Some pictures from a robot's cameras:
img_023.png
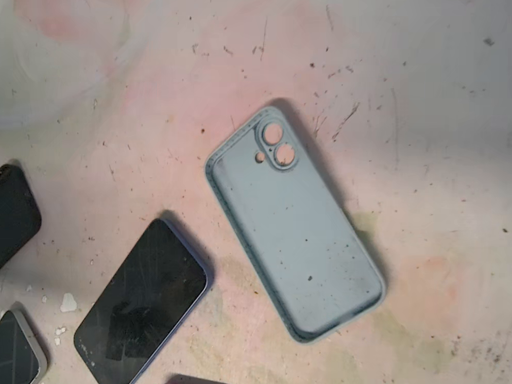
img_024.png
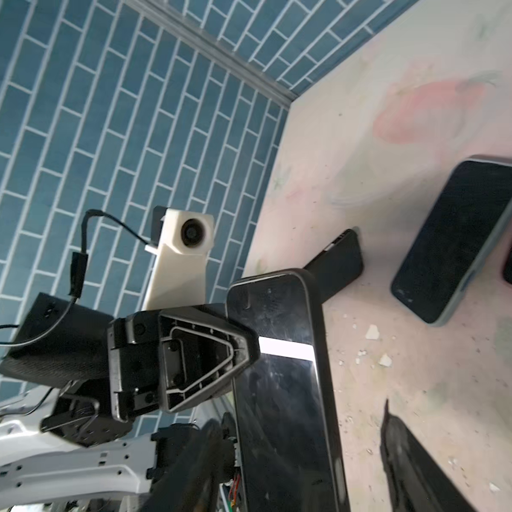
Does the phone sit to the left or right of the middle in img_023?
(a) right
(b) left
(b) left
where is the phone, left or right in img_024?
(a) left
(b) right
(b) right
